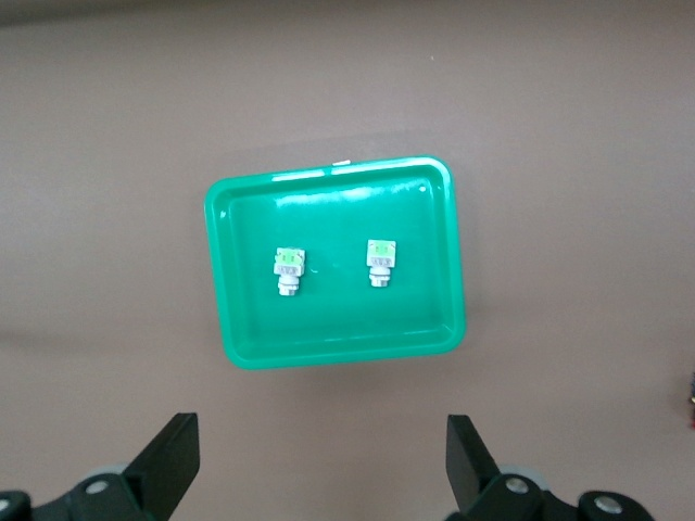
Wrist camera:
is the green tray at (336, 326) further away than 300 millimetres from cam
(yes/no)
Yes
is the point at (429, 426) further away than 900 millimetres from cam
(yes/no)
No
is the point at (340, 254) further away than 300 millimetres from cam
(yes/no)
Yes
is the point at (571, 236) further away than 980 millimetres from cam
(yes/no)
No
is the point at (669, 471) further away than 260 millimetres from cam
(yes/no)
Yes
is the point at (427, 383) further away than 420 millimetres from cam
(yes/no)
Yes
